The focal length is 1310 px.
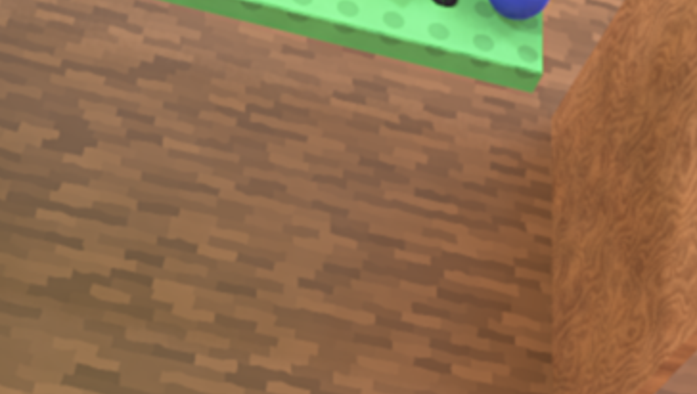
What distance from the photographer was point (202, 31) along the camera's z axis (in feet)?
6.58

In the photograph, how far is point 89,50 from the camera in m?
1.93

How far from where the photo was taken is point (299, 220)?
1.85m

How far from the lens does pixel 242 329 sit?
5.679 ft

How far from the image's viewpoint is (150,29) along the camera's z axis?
1.98 meters
